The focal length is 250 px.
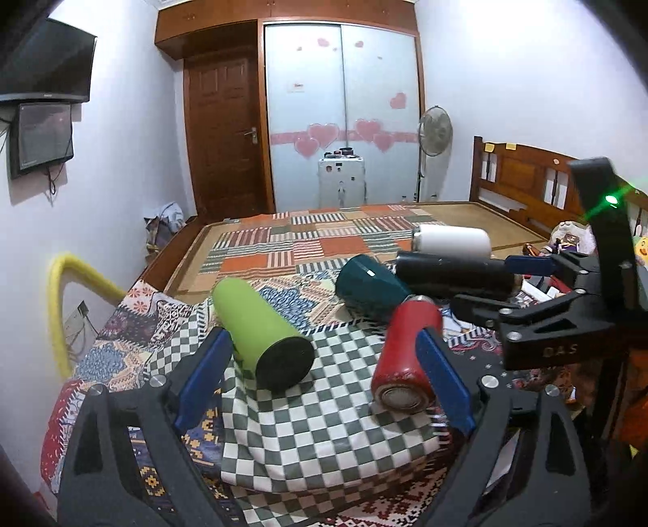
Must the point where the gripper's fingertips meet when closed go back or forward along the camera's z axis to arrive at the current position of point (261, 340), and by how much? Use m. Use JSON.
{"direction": "forward", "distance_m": 0.079}

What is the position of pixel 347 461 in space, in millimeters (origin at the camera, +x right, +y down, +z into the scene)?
(18, 161, 152)

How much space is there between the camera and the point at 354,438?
171mm

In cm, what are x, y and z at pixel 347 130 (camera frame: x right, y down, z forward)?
(20.2, -117.3, 202.5)

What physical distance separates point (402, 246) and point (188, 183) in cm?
254.5

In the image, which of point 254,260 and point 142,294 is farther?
point 254,260

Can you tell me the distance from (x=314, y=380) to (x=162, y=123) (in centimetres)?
260.8

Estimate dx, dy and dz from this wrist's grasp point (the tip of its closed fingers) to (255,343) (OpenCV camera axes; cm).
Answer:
(-6.2, 3.9, 7.9)

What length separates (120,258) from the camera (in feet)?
3.87

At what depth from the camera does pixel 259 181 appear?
2.62 metres

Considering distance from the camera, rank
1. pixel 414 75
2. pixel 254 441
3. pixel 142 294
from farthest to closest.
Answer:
pixel 414 75 → pixel 142 294 → pixel 254 441

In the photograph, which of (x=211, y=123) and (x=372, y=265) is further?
(x=211, y=123)

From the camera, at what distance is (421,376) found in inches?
6.32

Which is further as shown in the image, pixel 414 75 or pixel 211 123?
pixel 211 123

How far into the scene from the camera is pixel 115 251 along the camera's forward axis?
1125 millimetres

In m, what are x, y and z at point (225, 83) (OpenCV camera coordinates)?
(-1.080, -1.931, 2.049)

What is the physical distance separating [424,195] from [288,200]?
135.0 centimetres

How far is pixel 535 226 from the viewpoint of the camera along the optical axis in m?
1.08

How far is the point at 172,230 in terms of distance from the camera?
1627 millimetres

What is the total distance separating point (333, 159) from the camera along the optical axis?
178.9 cm

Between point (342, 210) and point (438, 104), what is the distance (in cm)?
151.9

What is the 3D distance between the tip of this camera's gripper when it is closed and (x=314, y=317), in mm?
208

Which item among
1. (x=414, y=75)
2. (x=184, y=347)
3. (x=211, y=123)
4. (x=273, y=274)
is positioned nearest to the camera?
(x=184, y=347)

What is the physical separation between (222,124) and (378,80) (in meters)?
1.68

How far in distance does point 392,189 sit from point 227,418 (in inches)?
96.03

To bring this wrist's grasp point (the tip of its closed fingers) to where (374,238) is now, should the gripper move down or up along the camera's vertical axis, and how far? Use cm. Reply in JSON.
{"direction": "up", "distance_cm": 12.8}

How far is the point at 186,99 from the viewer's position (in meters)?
2.01
